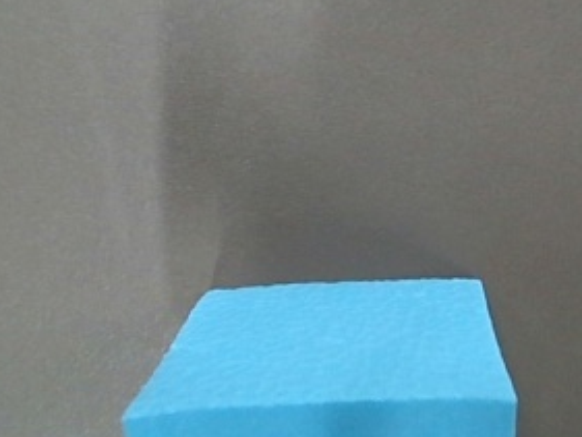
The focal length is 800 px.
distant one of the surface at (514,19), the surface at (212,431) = The surface at (514,19)
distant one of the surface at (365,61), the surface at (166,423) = The surface at (365,61)
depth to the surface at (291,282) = 181 millimetres
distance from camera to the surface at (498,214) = 172 millimetres
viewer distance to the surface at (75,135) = 178 millimetres
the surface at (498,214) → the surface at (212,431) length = 80 millimetres
